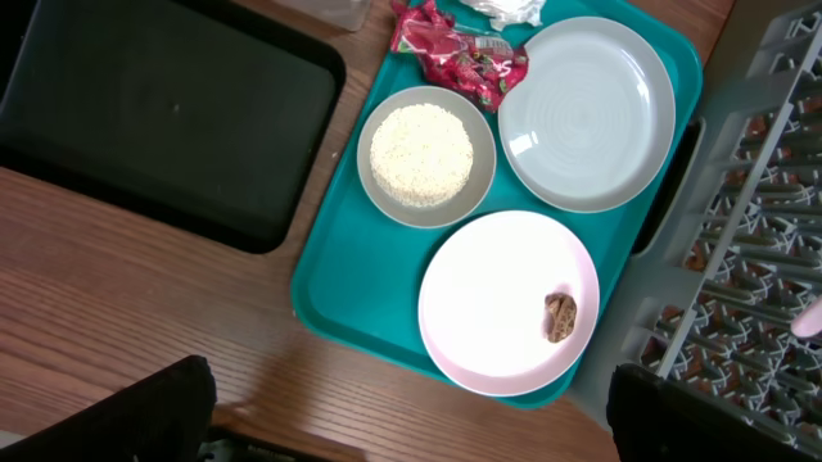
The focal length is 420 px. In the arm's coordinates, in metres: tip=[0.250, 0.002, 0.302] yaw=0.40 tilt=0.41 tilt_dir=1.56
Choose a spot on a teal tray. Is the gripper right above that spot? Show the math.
Teal tray: at (366, 254)
Going straight down, the gripper lands at: (356, 240)
Error right in the picture ≈ 0.011 m
Error up in the picture ≈ -0.013 m
Picture right, in the arm's axes = (cos(yaw), sin(yaw)) = (cos(0.40), sin(0.40)) = (0.921, 0.389)
Picture up, in the arm's axes = (-sin(yaw), cos(yaw)) = (-0.389, 0.921)
Move = error right · picture right + error up · picture up = 0.011 · (0.921, 0.389) + (-0.013) · (-0.389, 0.921) = (0.015, -0.008) m
Target = tip + move = (0.250, 0.002) + (0.015, -0.008) = (0.265, -0.006) m
Distance to move = √(0.015² + (-0.008)²) = 0.017 m
Lined up (within 0.02 m)? 0.017 < 0.02, so yes
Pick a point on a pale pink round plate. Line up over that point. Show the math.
Pale pink round plate: at (515, 257)
Going straight down, the gripper lands at: (356, 240)
Error right in the picture ≈ 0.158 m
Error up in the picture ≈ -0.017 m
Picture right, in the arm's axes = (cos(yaw), sin(yaw)) = (cos(0.40), sin(0.40)) = (0.921, 0.389)
Picture up, in the arm's axes = (-sin(yaw), cos(yaw)) = (-0.389, 0.921)
Move = error right · picture right + error up · picture up = 0.158 · (0.921, 0.389) + (-0.017) · (-0.389, 0.921) = (0.152, 0.046) m
Target = tip + move = (0.250, 0.002) + (0.152, 0.046) = (0.402, 0.048) m
Distance to move = √(0.152² + 0.046²) = 0.159 m
Lined up already (within 0.02 m)? 0.159 ≥ 0.02, so no
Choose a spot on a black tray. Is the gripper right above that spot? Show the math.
Black tray: at (170, 95)
Going straight down, the gripper lands at: (356, 240)
Error right in the picture ≈ -0.162 m
Error up in the picture ≈ 0.129 m
Picture right, in the arm's axes = (cos(yaw), sin(yaw)) = (cos(0.40), sin(0.40)) = (0.921, 0.389)
Picture up, in the arm's axes = (-sin(yaw), cos(yaw)) = (-0.389, 0.921)
Move = error right · picture right + error up · picture up = -0.162 · (0.921, 0.389) + 0.129 · (-0.389, 0.921) = (-0.199, 0.056) m
Target = tip + move = (0.250, 0.002) + (-0.199, 0.056) = (0.051, 0.058) m
Distance to move = √((-0.199)² + 0.056²) = 0.207 m
Lined up (within 0.02 m)? 0.207 ≥ 0.02, so no
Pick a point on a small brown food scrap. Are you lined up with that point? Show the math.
Small brown food scrap: at (560, 306)
Going straight down, the gripper lands at: (356, 240)
Error right in the picture ≈ 0.206 m
Error up in the picture ≈ -0.068 m
Picture right, in the arm's axes = (cos(yaw), sin(yaw)) = (cos(0.40), sin(0.40)) = (0.921, 0.389)
Picture up, in the arm's axes = (-sin(yaw), cos(yaw)) = (-0.389, 0.921)
Move = error right · picture right + error up · picture up = 0.206 · (0.921, 0.389) + (-0.068) · (-0.389, 0.921) = (0.216, 0.018) m
Target = tip + move = (0.250, 0.002) + (0.216, 0.018) = (0.466, 0.020) m
Distance to move = √(0.216² + 0.018²) = 0.217 m
Lined up (within 0.02 m)? 0.217 ≥ 0.02, so no
